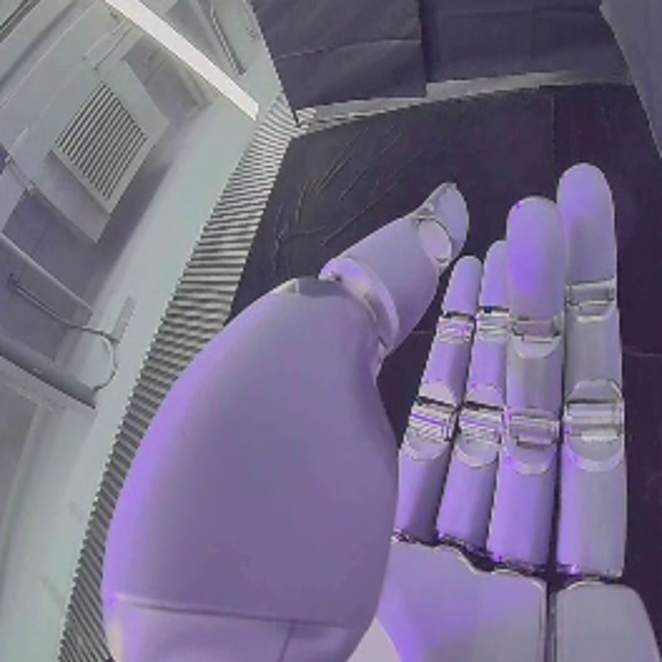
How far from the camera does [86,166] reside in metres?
1.370

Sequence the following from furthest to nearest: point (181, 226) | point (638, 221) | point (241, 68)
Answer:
point (241, 68) > point (181, 226) > point (638, 221)

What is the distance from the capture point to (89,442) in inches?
44.37

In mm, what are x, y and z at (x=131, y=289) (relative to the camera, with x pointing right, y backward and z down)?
(-908, -1410, -154)

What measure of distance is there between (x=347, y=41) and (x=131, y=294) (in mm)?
1221

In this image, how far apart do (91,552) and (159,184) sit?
1.530 metres

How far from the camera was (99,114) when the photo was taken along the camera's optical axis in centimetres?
137.3

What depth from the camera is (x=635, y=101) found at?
0.714 meters

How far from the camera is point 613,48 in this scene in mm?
741

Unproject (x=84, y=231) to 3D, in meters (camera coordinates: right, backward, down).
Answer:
(-1.237, -1.440, -0.397)

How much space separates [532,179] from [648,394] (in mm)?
535

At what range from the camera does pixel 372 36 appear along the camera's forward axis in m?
1.041

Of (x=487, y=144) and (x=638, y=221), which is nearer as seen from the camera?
(x=638, y=221)

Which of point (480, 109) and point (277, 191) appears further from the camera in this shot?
point (277, 191)

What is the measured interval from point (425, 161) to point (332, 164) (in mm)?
352

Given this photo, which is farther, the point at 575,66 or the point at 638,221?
the point at 575,66

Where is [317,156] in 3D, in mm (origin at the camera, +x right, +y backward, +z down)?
(-59, -1236, -531)

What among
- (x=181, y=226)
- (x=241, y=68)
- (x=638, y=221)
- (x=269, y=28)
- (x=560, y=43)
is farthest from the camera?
(x=241, y=68)

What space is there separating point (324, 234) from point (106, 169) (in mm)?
1276

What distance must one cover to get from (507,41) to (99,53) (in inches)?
69.07

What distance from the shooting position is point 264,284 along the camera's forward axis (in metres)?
1.052

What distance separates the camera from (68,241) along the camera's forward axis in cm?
142.9

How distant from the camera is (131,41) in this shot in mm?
1295
